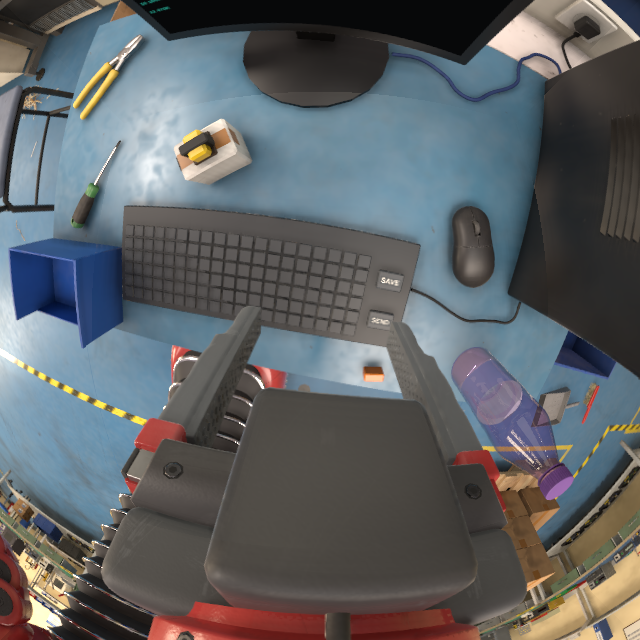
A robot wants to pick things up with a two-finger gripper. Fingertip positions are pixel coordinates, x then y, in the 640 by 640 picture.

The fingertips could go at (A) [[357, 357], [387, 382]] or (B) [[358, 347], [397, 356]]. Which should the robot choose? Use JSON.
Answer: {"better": "A", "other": "misses"}

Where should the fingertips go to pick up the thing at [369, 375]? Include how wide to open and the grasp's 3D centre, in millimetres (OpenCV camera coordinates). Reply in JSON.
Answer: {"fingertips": [[355, 373], [388, 368]], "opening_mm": 51, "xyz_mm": [79, 76, 428]}

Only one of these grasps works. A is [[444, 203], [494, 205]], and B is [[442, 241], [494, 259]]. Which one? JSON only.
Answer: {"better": "B", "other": "slips"}

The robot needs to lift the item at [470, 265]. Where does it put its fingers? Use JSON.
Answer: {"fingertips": [[440, 244], [493, 241]]}

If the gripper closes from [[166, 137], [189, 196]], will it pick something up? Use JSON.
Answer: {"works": false, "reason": "slips"}

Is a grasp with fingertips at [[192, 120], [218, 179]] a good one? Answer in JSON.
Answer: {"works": true}

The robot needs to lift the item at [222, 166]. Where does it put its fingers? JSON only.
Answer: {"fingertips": [[173, 171], [236, 128]]}

